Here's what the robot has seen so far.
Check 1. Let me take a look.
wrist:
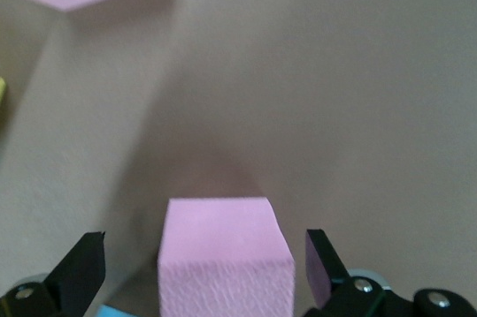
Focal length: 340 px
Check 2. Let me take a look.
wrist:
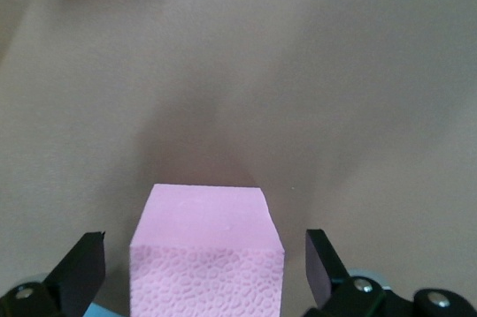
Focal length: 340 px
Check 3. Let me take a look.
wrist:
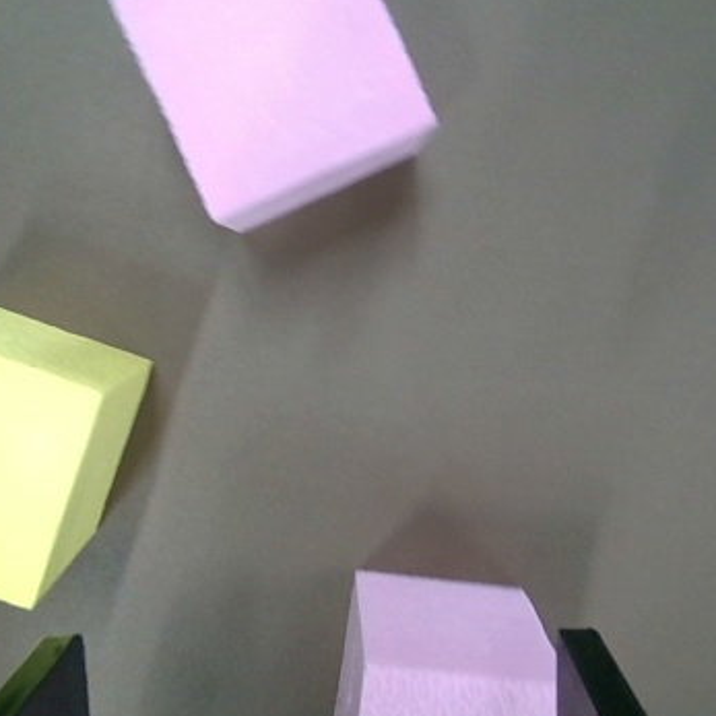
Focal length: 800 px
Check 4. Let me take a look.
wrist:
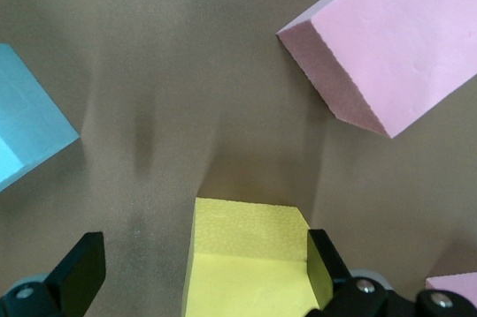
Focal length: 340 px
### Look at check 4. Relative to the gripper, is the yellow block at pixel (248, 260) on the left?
no

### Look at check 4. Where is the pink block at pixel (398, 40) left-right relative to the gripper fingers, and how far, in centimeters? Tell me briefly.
Estimate: 7.7 cm right.

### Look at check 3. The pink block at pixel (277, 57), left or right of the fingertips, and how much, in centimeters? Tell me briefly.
About 1.3 cm left.

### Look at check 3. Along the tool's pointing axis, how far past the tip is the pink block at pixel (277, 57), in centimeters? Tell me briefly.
Approx. 4.8 cm.

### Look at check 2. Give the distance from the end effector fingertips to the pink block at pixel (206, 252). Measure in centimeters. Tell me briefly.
3.8 cm, roughly.

